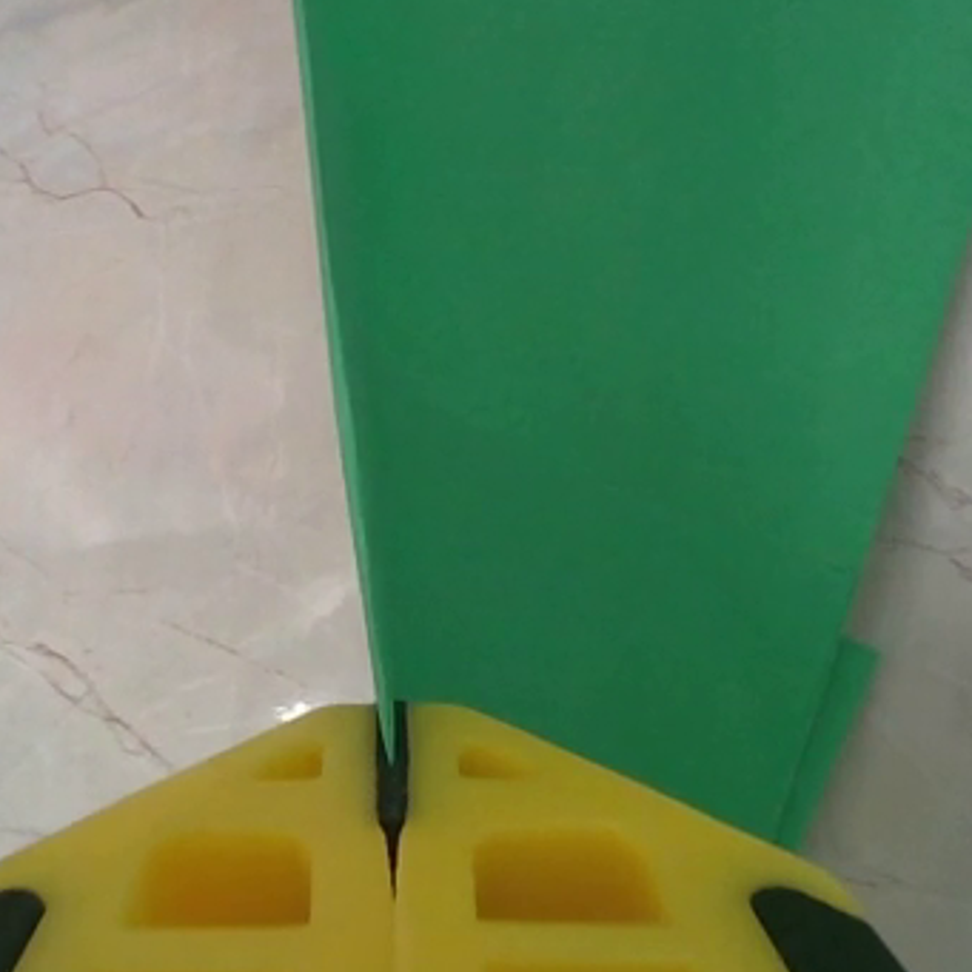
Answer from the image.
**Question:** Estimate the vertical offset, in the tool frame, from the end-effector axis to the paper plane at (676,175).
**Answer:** 3.3 centimeters up.

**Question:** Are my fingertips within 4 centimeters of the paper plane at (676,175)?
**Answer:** No.

